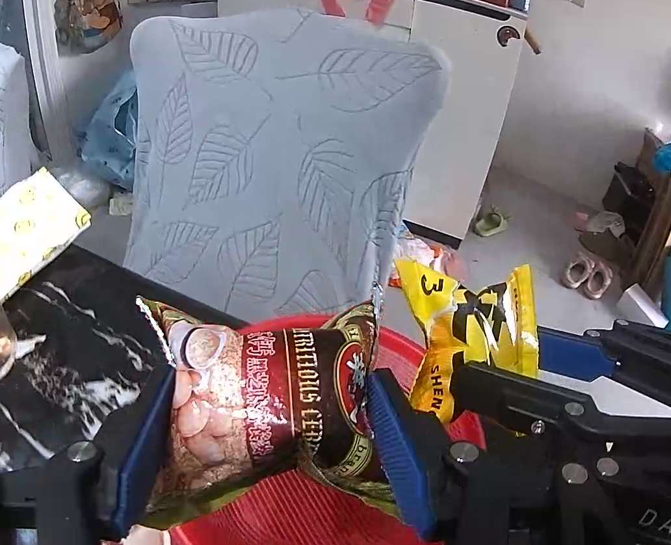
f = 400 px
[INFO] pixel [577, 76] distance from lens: 1.9 metres
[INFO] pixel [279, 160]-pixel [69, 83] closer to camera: pixel [279, 160]
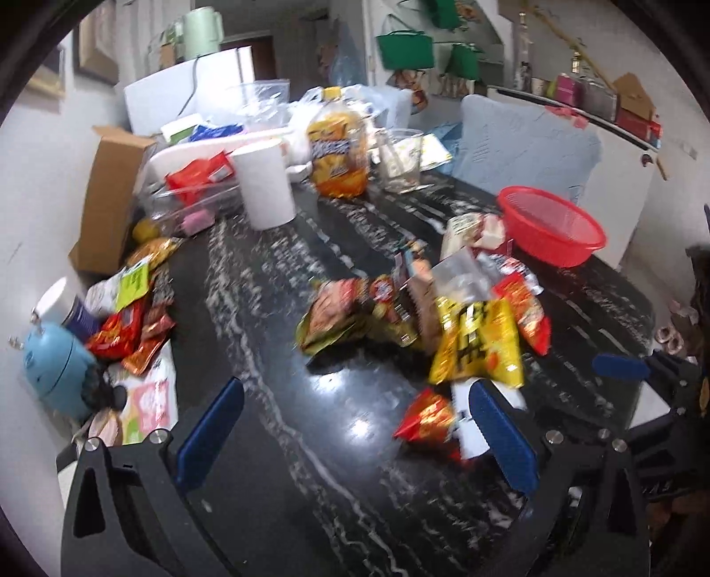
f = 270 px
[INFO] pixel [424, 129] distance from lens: 1.9 metres
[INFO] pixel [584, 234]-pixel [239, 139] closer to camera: pixel [584, 234]
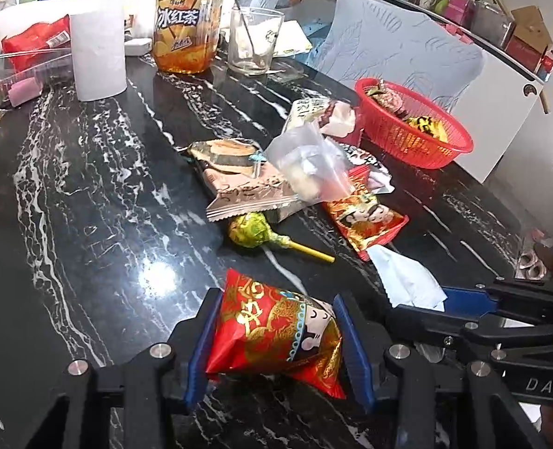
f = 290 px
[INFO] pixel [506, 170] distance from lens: 2.0 metres
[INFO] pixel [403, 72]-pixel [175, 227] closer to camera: pixel [175, 227]
